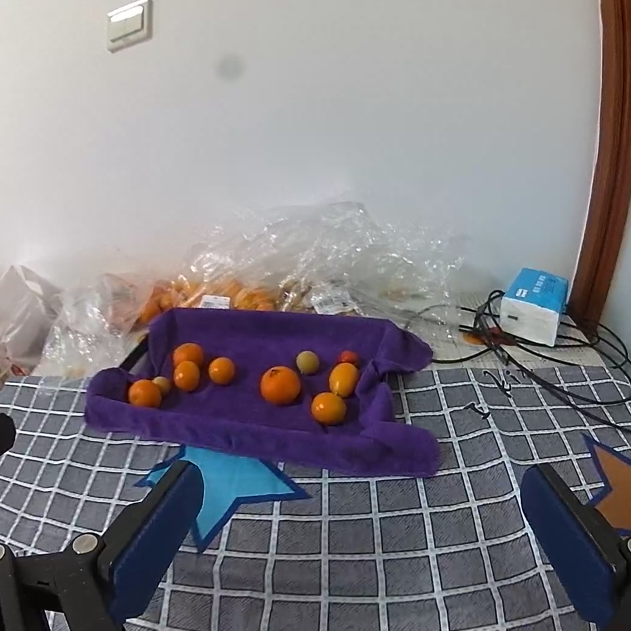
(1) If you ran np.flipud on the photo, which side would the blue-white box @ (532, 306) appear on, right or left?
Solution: right
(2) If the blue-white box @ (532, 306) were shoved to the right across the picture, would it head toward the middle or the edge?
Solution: the edge
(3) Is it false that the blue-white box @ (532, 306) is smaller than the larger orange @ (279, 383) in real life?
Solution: yes
